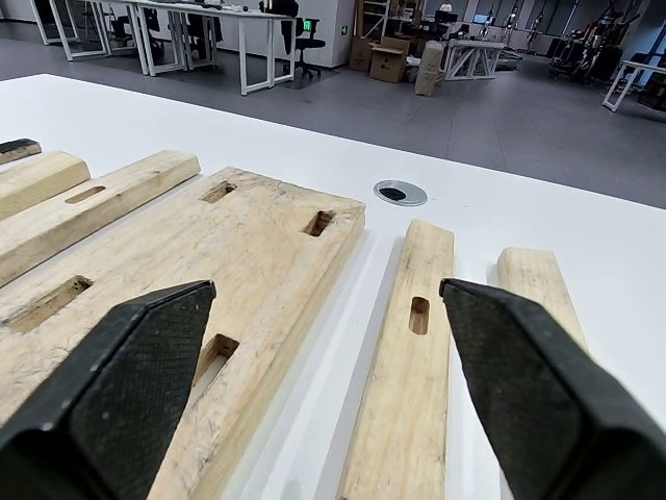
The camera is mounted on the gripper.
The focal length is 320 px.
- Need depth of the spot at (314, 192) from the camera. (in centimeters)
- 27.5 centimetres
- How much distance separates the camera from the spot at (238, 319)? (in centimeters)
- 15.9 centimetres
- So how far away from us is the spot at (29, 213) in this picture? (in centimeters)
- 21.9 centimetres
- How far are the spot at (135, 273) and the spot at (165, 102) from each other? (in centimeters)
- 45.5 centimetres
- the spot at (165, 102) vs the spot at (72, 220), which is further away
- The spot at (165, 102)
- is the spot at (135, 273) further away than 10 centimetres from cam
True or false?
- True
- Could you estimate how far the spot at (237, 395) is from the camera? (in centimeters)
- 13.0 centimetres
